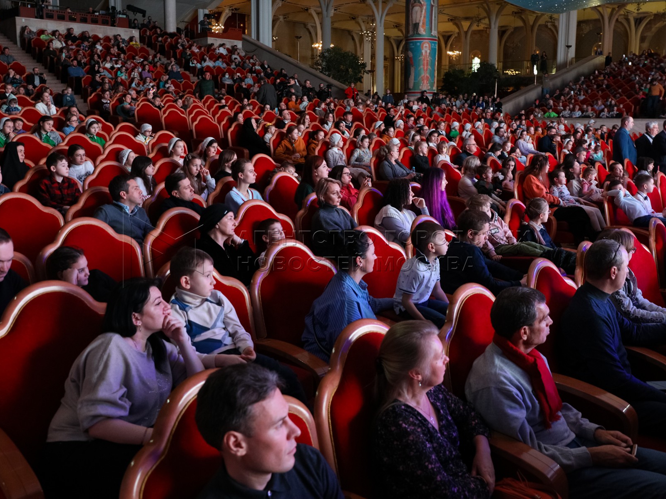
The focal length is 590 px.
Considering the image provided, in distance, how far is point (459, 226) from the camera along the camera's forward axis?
10.1 feet

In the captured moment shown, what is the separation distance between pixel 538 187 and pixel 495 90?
1473 centimetres

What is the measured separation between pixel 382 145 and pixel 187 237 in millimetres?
4327

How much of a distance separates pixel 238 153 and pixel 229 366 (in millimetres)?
5172

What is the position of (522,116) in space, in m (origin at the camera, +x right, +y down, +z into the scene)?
(4.45, -3.14, 13.82)

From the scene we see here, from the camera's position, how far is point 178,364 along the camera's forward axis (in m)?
1.67

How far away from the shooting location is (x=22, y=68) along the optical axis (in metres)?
10.0

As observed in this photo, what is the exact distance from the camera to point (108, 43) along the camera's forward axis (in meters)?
12.6

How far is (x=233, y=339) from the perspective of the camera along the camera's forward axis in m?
2.03

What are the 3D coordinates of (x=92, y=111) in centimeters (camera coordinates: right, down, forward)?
(-346, -199, 839)

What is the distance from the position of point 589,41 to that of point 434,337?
28.4m

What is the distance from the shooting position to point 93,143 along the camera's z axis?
510cm

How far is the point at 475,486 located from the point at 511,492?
11 centimetres

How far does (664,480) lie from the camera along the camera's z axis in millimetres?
1569

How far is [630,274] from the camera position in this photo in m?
2.71

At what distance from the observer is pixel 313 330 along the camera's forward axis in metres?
2.19

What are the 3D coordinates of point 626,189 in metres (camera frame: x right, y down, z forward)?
(2.37, -0.48, 4.77)

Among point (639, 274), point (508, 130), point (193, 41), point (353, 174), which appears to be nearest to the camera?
point (639, 274)

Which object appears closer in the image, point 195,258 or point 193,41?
point 195,258

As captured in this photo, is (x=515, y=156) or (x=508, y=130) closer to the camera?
(x=515, y=156)

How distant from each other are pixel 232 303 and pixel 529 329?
105 centimetres

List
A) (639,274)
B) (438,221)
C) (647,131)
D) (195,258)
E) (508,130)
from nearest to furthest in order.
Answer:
(195,258) < (639,274) < (438,221) < (647,131) < (508,130)

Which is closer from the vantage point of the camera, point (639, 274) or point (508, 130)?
point (639, 274)
